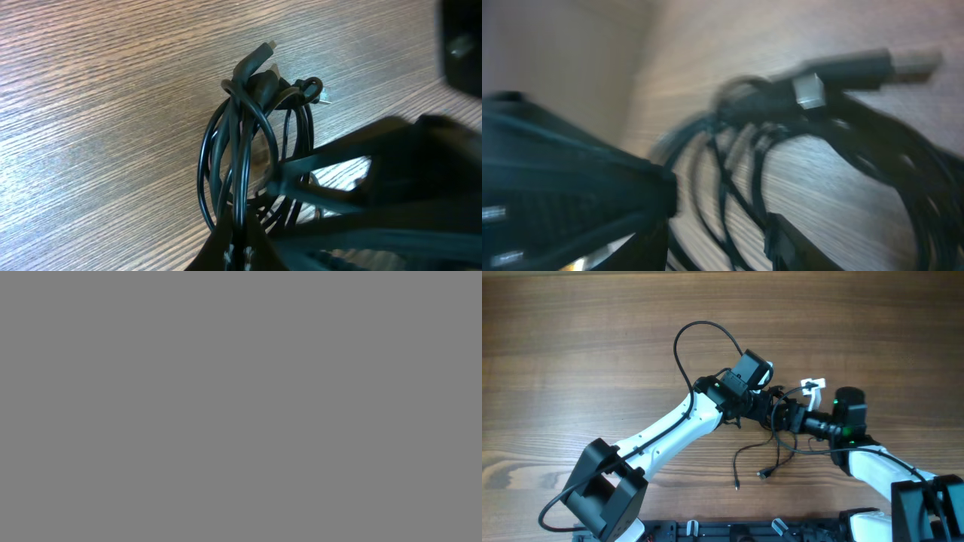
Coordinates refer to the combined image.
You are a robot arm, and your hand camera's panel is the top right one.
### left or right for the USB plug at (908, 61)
right

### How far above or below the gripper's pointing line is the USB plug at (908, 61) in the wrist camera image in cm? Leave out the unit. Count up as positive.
5.3

